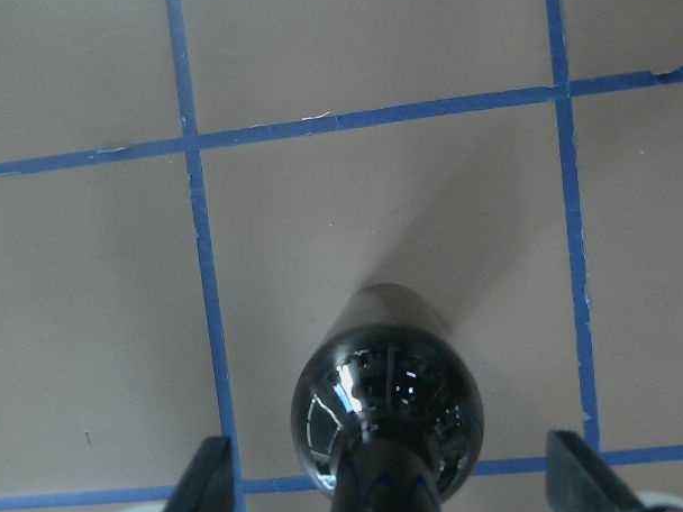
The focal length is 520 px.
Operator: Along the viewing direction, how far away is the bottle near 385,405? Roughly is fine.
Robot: 7 inches.
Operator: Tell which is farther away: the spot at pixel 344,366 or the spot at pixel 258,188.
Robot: The spot at pixel 258,188.
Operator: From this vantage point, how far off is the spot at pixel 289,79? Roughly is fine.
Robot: 13 inches.
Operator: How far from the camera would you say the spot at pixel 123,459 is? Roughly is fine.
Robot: 15 inches.
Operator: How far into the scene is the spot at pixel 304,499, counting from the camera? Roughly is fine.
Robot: 14 inches.
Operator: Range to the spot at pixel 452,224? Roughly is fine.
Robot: 13 inches.
